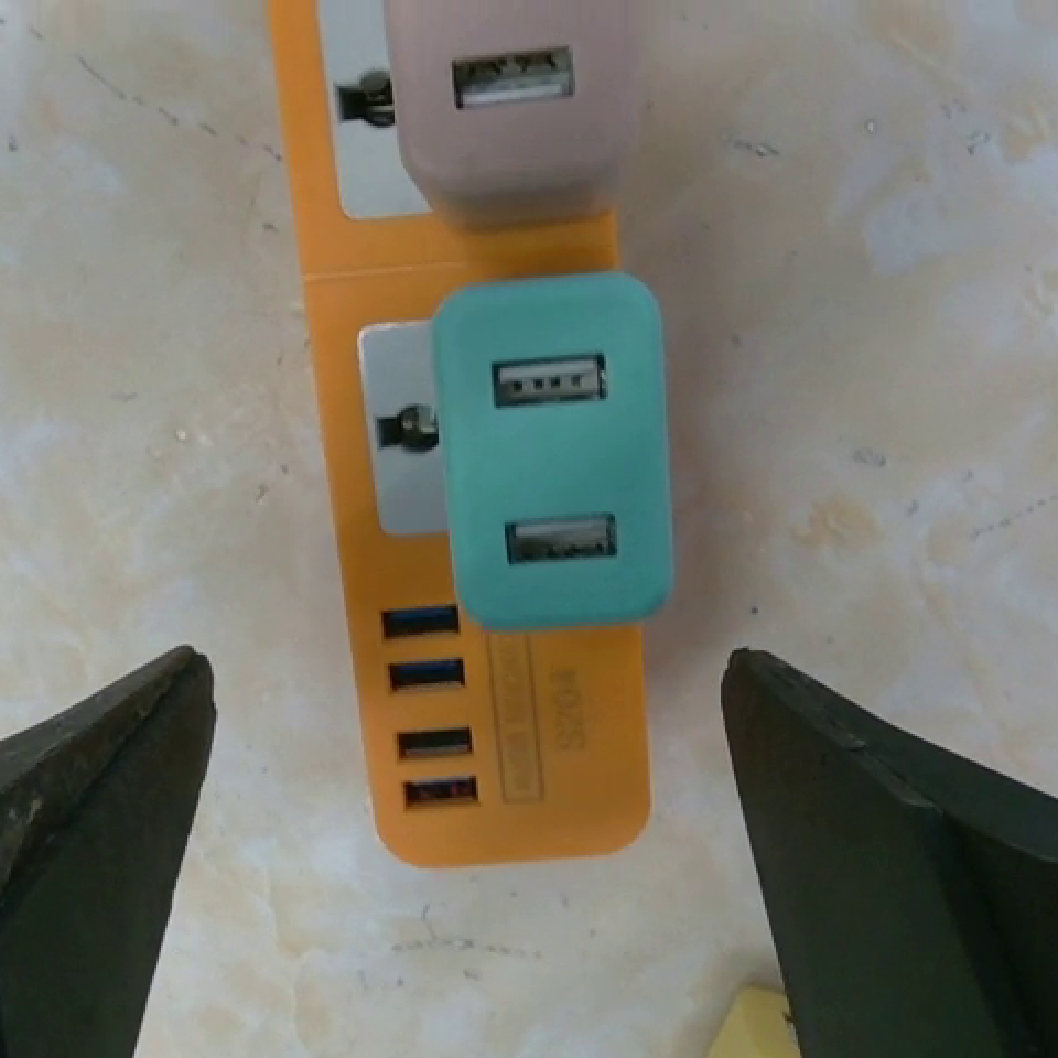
Prompt: Would the lens need a shorter focus distance for the orange power strip than for the teal USB plug at (549, 342)?
Response: No.

Prompt: If the image is read out row by row starting from the top, is the beige USB plug at (516, 93) reached after the orange power strip?
Response: No.

Prompt: Cutting a taut straight cable from the camera to each object, which object, the teal USB plug at (549, 342) or the orange power strip, gets the longer cable?
Response: The orange power strip.

